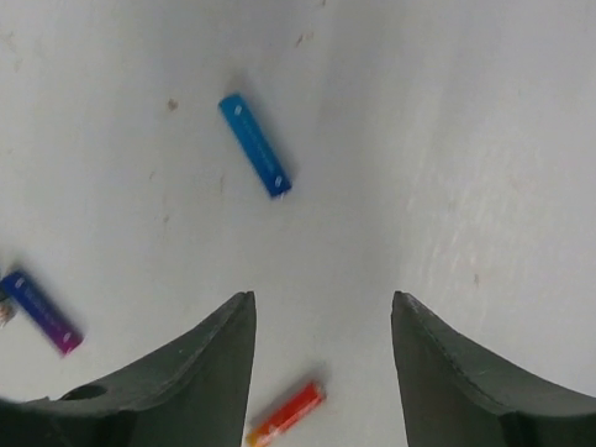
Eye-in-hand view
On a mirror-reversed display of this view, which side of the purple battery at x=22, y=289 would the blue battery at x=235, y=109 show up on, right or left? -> left
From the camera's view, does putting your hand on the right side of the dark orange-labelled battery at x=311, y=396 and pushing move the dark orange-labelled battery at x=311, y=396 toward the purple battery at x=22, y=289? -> yes
